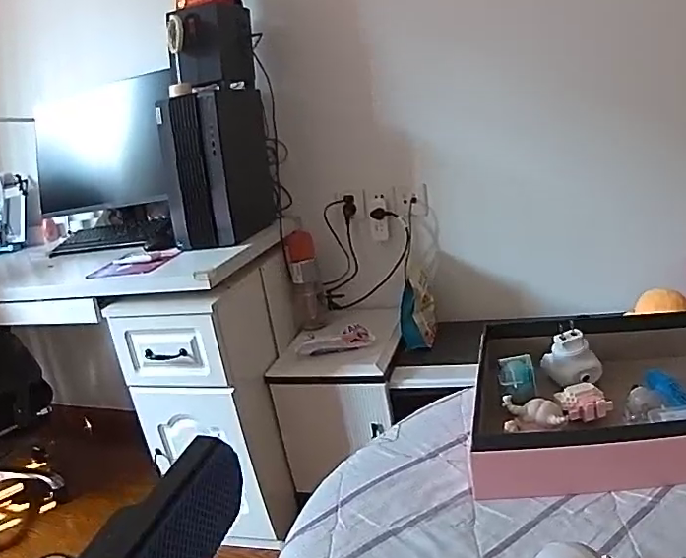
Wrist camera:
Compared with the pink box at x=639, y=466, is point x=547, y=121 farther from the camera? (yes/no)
Yes.

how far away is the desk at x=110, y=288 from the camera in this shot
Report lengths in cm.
133.2 centimeters.

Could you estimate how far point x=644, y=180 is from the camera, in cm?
145.8 centimeters.

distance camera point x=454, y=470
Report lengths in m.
0.501 meters.

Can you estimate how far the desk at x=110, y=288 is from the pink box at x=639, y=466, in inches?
47.3 inches.

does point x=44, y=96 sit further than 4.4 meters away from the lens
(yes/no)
No.

